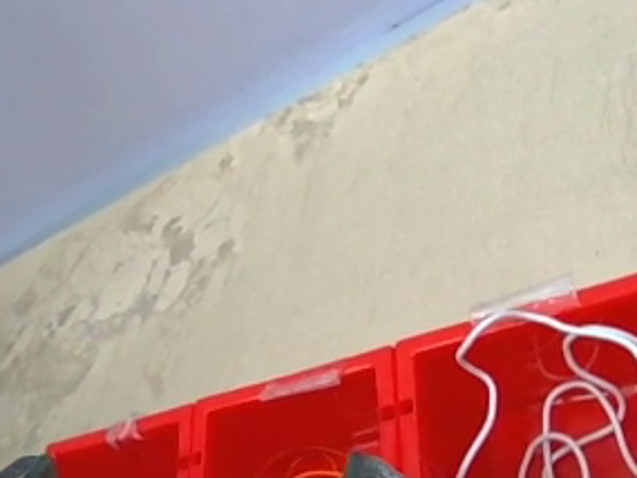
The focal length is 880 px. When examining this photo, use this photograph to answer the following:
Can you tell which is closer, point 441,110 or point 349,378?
point 349,378

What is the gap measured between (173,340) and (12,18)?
0.264 metres

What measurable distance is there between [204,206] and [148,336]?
0.354 ft

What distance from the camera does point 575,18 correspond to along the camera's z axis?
1.837 feet

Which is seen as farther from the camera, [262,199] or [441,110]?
[262,199]

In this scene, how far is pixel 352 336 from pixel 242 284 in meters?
0.107

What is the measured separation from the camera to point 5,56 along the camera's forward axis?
2.202 feet

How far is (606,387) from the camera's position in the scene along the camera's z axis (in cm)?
41.5

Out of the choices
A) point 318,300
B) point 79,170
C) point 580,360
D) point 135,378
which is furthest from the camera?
point 79,170

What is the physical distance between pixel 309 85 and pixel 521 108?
0.583 ft

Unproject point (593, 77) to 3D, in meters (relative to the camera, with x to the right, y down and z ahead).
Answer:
(0.151, -0.088, 0.530)

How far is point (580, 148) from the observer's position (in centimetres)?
51.1

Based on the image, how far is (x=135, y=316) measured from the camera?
0.657 meters

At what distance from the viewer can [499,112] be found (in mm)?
555

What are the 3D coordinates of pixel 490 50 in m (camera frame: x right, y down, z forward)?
(0.104, -0.115, 0.586)

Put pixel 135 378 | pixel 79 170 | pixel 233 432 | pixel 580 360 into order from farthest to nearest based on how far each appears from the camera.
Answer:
1. pixel 79 170
2. pixel 135 378
3. pixel 233 432
4. pixel 580 360

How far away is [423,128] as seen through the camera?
58.4 centimetres

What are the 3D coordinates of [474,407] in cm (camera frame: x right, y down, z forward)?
(7.2, 7.9, 41.2)

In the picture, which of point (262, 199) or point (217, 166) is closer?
point (262, 199)

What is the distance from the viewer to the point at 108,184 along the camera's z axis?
0.757 m

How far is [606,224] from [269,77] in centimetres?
30.4

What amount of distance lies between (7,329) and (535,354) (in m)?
0.508

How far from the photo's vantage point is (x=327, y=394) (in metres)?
0.428
